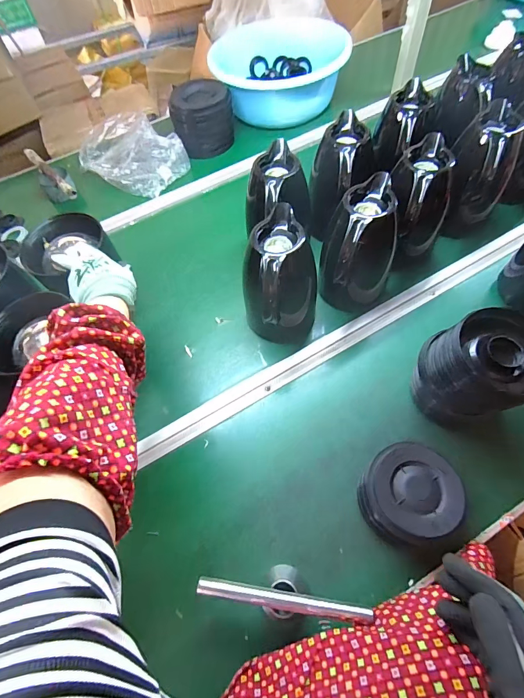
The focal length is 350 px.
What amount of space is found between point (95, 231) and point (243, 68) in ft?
2.789

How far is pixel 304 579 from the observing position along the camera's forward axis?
46.7cm

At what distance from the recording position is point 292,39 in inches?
43.06

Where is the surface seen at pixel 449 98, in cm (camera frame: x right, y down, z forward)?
(38.4, -51.2, 71.1)

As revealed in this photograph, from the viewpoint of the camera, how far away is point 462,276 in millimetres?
670

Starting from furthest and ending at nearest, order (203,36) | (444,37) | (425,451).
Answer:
1. (203,36)
2. (444,37)
3. (425,451)

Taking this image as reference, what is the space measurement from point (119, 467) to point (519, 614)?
0.345m

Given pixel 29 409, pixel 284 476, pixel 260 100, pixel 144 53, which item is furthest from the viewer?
pixel 144 53

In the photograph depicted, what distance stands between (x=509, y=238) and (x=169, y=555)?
0.801 metres

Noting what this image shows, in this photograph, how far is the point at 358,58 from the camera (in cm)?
97.3

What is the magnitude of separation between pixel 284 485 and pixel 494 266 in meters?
0.573

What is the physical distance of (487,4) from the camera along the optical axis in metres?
1.250

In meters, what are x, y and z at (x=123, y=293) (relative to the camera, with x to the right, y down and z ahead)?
(-0.179, -0.072, 0.450)

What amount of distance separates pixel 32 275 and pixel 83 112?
44.24 inches

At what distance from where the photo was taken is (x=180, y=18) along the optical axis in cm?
206.5

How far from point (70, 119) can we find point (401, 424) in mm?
1538

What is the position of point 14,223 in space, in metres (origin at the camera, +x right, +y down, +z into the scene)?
(-0.606, -0.308, 0.851)

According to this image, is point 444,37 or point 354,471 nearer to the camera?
point 354,471

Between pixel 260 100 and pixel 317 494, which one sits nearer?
pixel 317 494

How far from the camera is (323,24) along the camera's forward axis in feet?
3.617

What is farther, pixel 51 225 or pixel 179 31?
pixel 179 31

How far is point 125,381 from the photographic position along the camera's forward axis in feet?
1.158

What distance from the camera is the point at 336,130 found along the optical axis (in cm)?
62.7
